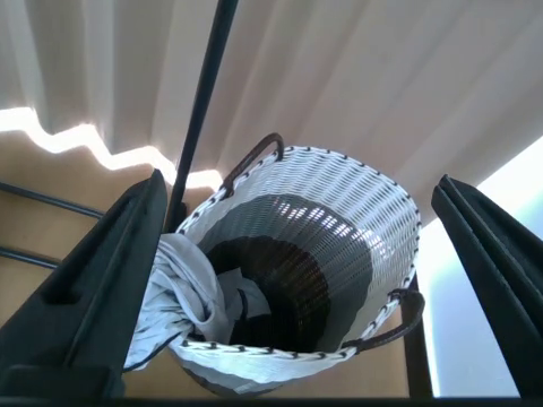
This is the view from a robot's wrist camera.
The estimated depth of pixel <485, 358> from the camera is 31.1 in.
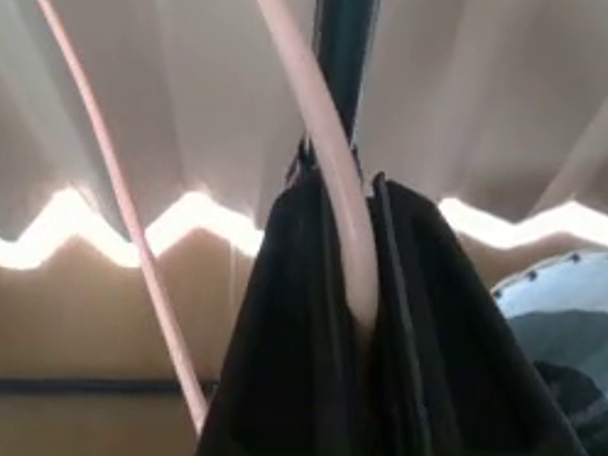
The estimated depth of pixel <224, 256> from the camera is 45.7 in.
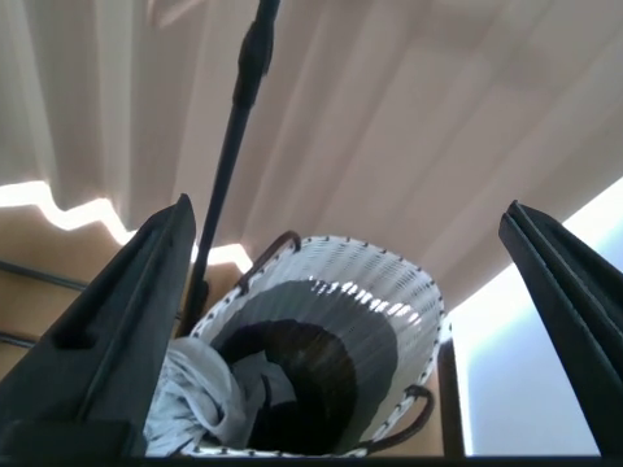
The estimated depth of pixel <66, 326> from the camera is 5.1 in.
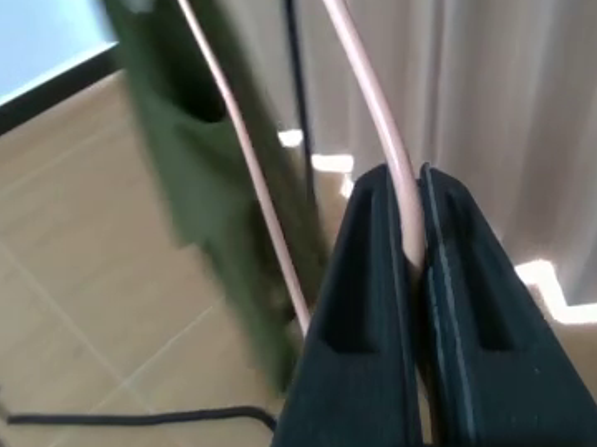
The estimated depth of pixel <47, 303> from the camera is 56.6 in.
